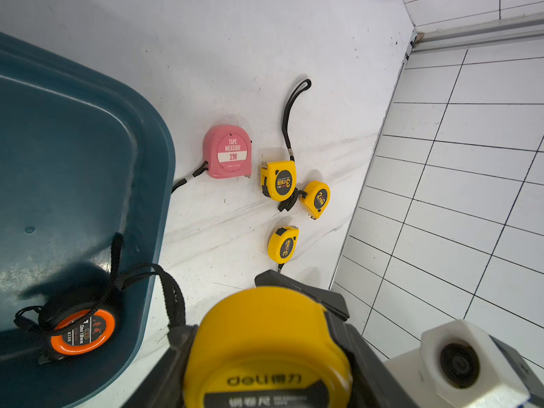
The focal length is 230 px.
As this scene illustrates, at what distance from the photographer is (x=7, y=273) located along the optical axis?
0.174 m

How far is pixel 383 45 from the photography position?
1.527ft

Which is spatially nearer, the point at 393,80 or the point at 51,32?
the point at 51,32

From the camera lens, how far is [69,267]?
7.99 inches

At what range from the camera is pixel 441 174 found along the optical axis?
552 mm

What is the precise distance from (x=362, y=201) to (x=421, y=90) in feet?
0.944

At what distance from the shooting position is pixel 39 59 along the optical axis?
11.7cm

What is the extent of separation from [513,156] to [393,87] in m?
0.266

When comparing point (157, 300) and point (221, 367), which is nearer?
point (221, 367)

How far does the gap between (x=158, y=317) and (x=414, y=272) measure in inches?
22.35

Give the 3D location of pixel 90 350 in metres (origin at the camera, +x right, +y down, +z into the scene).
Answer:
(-0.166, 0.125, 0.200)

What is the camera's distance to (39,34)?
0.501ft

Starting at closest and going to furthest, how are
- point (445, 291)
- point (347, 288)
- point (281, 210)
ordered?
point (281, 210)
point (445, 291)
point (347, 288)

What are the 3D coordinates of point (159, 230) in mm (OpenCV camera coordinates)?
(-95, 21, 189)

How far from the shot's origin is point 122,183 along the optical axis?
21.3 cm

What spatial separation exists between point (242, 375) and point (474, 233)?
2.037 feet

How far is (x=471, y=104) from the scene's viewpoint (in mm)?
525
